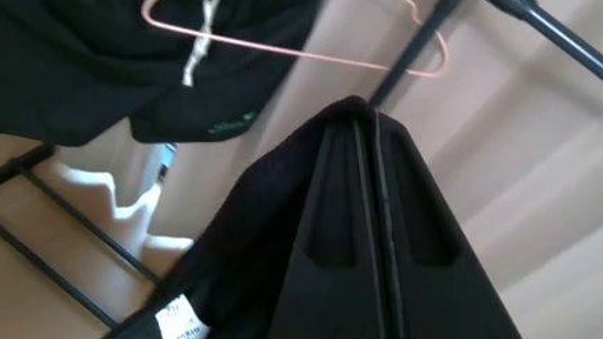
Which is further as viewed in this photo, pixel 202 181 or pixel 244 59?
pixel 202 181

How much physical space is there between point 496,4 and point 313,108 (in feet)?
1.62

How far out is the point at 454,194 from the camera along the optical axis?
82.5cm

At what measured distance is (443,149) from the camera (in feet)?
2.79

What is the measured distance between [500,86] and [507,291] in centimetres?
40.2

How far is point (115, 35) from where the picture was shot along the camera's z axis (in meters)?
0.64

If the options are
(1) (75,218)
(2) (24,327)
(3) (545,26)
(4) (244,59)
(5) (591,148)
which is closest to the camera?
(3) (545,26)

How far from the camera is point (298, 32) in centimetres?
75.4

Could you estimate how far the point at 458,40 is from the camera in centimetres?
67.5

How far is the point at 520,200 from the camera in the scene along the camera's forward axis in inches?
29.47

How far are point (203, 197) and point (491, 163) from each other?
77.3cm

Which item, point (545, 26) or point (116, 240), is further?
point (116, 240)

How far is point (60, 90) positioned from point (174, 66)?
0.18 m

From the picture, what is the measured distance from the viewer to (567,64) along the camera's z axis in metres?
0.63

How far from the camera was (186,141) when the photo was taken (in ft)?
2.96

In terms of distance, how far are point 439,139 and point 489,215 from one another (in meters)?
0.17

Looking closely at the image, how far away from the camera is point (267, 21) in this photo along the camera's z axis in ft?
2.41

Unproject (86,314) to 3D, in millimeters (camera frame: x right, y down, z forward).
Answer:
(-555, 377, 1226)

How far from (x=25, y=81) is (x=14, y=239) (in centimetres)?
73.8

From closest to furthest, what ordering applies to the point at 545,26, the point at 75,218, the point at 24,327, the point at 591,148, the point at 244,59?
the point at 545,26 < the point at 591,148 < the point at 244,59 < the point at 24,327 < the point at 75,218

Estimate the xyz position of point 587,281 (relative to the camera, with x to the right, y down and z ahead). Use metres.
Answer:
(0.502, 0.198, 0.764)

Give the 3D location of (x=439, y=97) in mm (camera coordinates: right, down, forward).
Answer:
(243, -126, 768)

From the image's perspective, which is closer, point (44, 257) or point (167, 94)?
point (167, 94)
